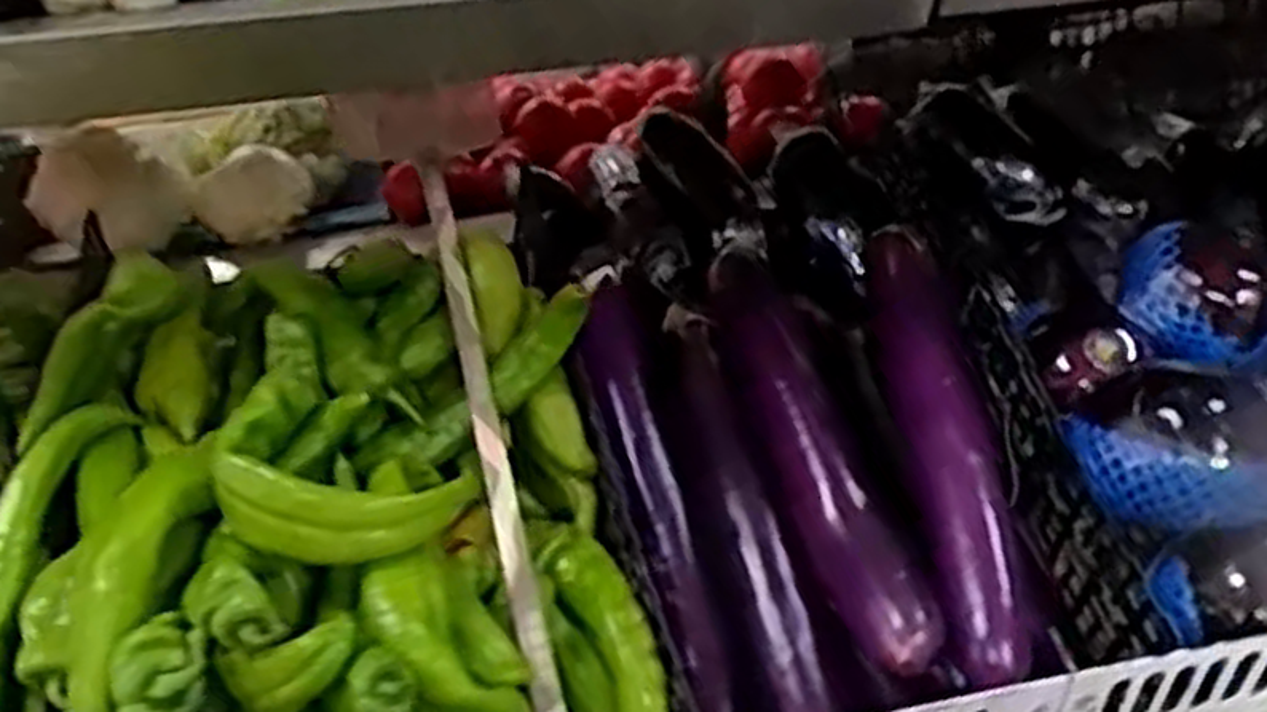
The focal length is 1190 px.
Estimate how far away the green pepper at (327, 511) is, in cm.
70.3
